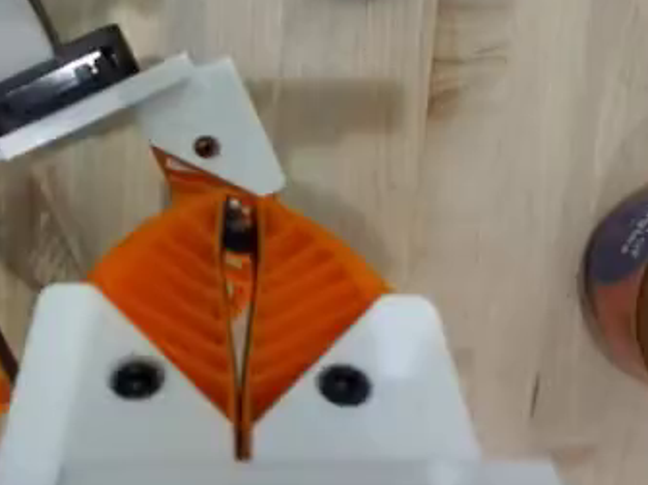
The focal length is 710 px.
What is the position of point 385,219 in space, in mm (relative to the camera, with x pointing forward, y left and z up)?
(455, -38, 15)

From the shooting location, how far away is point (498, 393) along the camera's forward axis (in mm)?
492

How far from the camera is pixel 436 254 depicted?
46.5 cm

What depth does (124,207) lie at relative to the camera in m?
0.428

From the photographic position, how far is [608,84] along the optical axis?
459 millimetres

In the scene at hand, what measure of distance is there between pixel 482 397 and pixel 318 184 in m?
0.179

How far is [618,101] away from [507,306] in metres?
0.144

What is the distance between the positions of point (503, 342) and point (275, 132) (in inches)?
7.96

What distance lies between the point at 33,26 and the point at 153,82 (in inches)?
1.69

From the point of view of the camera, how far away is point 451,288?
0.472 meters

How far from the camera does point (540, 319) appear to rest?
0.485 metres

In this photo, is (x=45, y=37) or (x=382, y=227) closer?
(x=45, y=37)

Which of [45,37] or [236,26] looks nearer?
[45,37]

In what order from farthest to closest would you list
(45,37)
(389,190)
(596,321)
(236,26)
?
(596,321) > (389,190) > (236,26) > (45,37)

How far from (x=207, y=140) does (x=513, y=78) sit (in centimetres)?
25.5

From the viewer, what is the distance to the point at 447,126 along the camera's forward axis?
0.449 meters

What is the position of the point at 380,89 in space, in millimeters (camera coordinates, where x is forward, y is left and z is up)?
(437, -33, 94)

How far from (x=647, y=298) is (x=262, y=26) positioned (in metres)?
0.258

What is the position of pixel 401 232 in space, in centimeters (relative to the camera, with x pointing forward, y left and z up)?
(45.9, -4.7, 0.7)

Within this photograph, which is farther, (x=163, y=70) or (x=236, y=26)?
(x=236, y=26)

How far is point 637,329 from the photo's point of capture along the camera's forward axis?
40.9 centimetres

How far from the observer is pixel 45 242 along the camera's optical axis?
1.392ft

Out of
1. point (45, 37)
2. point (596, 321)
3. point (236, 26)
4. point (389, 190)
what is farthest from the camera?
point (596, 321)
